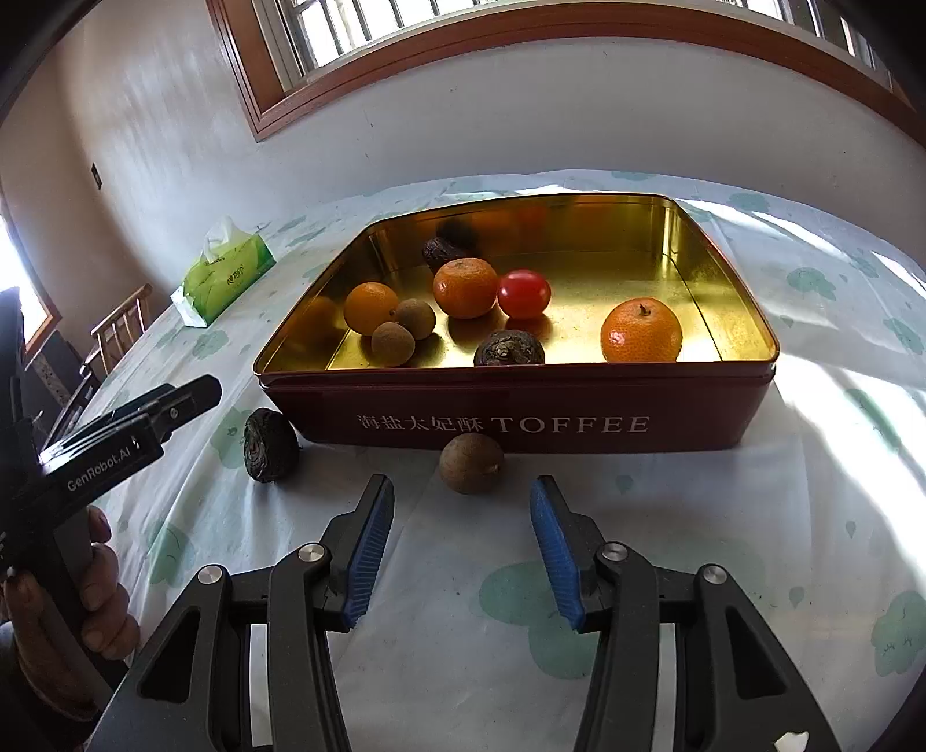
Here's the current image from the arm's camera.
How far should the brown fruit seen at (470, 464) move left/right, up/down and forward/back, in the camera's frame, to reach where the red tin seen at (521, 417) is? Give it in cm. right 1.9cm / up 1.7cm / forward 0.1cm
Does the brown fruit seen at (470, 464) have a width below 6cm? Yes or no? yes
